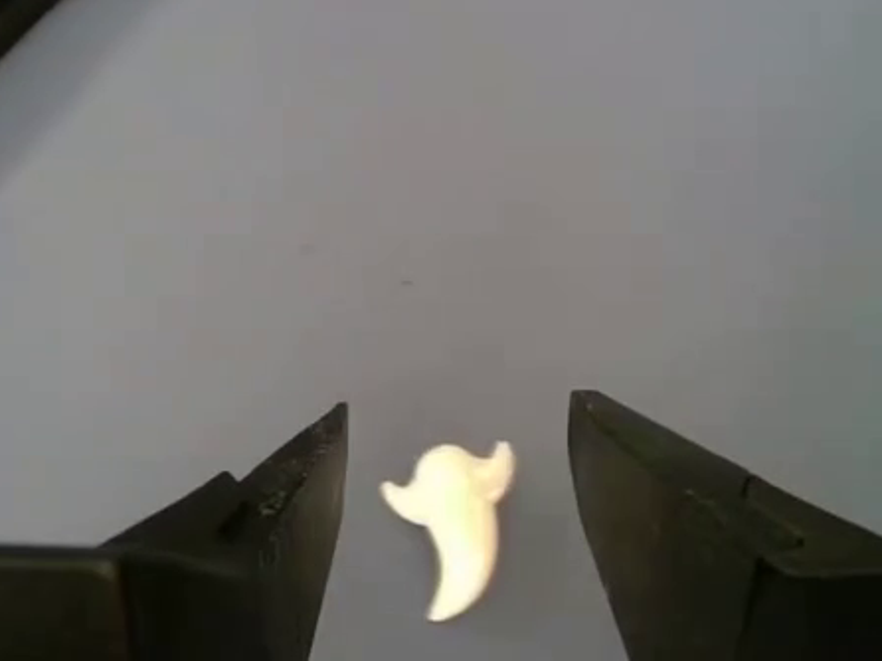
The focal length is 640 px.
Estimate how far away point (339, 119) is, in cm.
16.9
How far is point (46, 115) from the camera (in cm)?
17.4
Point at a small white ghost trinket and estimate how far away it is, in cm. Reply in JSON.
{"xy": [449, 519], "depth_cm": 12.8}
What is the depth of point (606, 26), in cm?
17.5
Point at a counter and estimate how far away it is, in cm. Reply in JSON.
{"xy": [538, 185], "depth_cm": 15.9}
